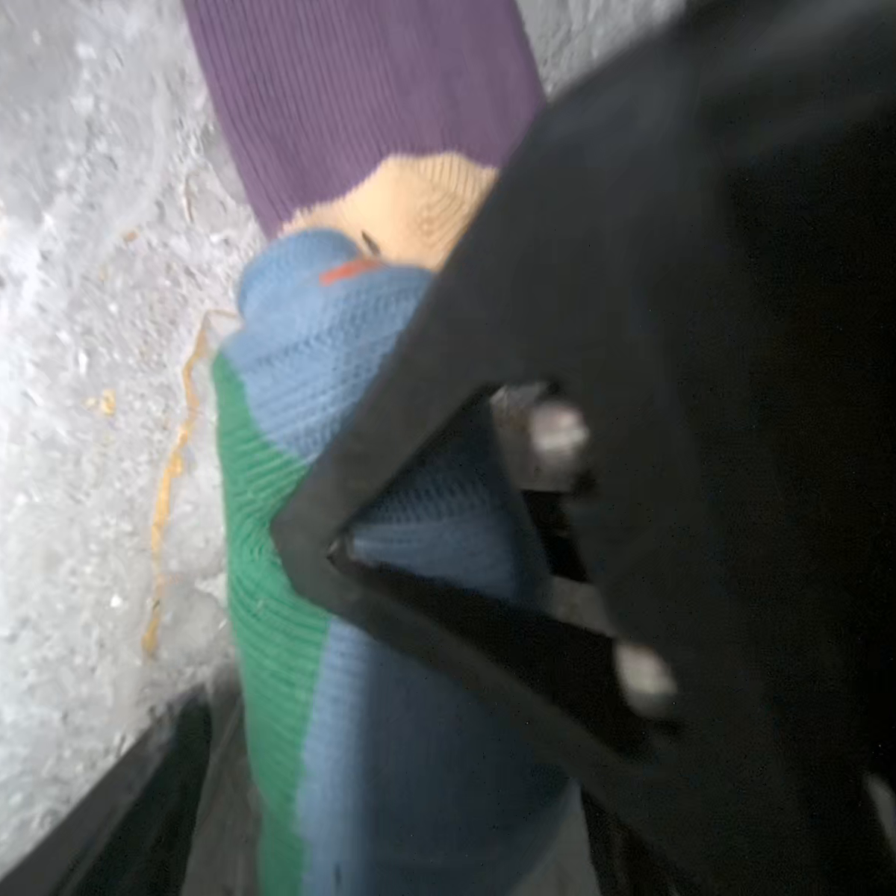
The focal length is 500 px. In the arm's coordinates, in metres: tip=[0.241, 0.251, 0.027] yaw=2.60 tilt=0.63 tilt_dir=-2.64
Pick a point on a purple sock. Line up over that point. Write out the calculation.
Purple sock: at (365, 92)
Where the gripper would land: (384, 724)
Offset right in the image: about 0.003 m
Offset up in the image: about 0.133 m
Image right, in the arm's axes = (cos(yaw), sin(yaw)) = (cos(2.60), sin(2.60)) = (-0.857, 0.516)
Image up, in the arm's axes = (-sin(yaw), cos(yaw)) = (-0.516, -0.857)
Move = offset right * image right + offset up * image up = 0.003 * (-0.857, 0.516) + 0.133 * (-0.516, -0.857) = (-0.071, -0.112) m
New position = tip + move = (0.241, 0.251) + (-0.071, -0.112) = (0.170, 0.139) m
Length of the move = sqrt((-0.071)^2 + (-0.112)^2) = 0.133 m
Lined up before moving (within 0.02 m)? 0.133 >= 0.02, so no
